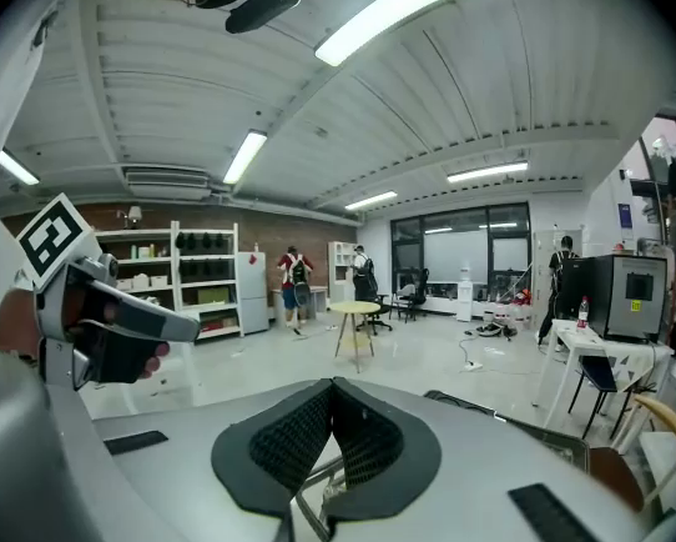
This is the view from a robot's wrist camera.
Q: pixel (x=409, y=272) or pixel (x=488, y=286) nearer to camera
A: pixel (x=488, y=286)
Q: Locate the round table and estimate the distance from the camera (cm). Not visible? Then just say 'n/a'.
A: (x=356, y=310), 199 cm
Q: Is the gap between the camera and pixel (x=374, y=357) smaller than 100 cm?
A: no
